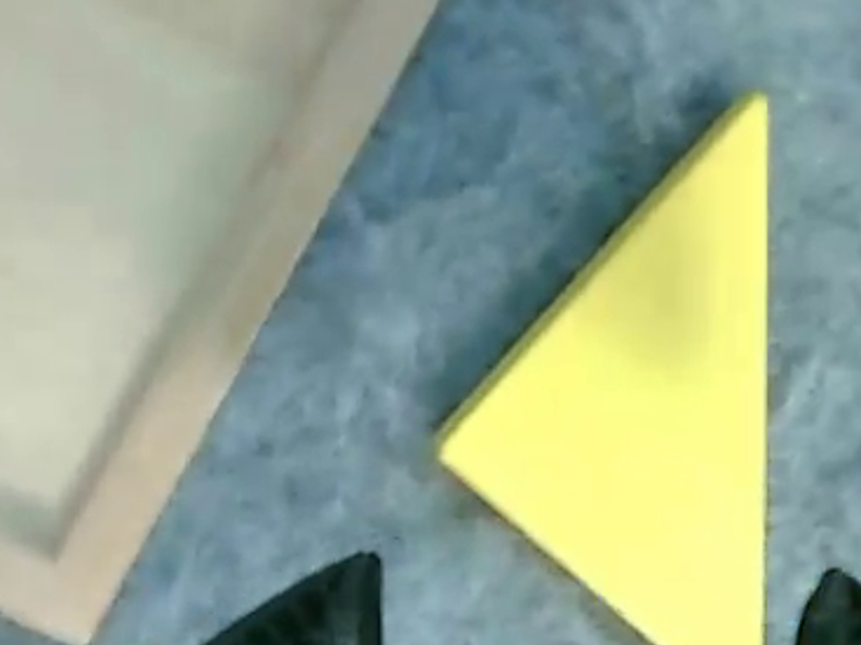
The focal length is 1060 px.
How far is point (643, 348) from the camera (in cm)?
15.4
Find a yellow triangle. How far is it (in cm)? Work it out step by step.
Pixel: (613, 437)
Opposite edges: (460, 410), (765, 410)
Size in the image = 765 − 460 = 305 px
Real size ≈ 4.6 cm
Distance from the camera = focal length × real size ÷ size in the image = 1060 × 4.6 ÷ 305 = 16.0 cm
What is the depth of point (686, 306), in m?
0.15
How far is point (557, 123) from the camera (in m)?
0.15
